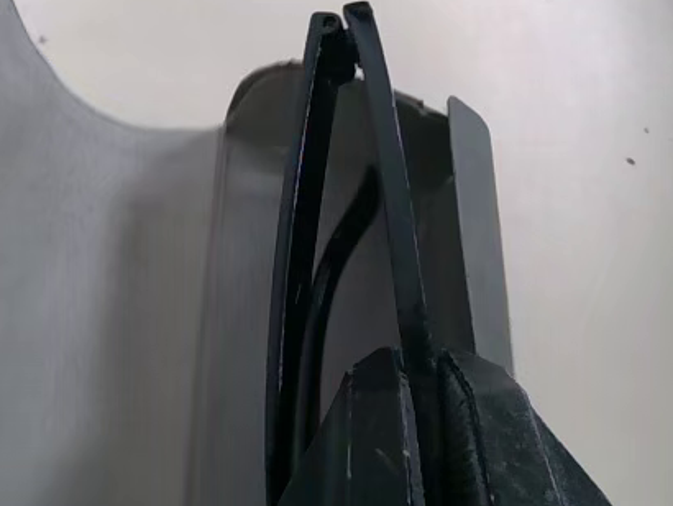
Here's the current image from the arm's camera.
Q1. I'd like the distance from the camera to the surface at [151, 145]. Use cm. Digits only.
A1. 13.2

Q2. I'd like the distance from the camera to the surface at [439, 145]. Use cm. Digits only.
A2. 12.1

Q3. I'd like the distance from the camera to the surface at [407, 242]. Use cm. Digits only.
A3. 9.5

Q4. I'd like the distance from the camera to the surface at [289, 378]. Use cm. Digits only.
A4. 11.2

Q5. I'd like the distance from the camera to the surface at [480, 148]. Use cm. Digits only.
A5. 12.3

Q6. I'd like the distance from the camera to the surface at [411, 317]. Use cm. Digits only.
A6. 8.8

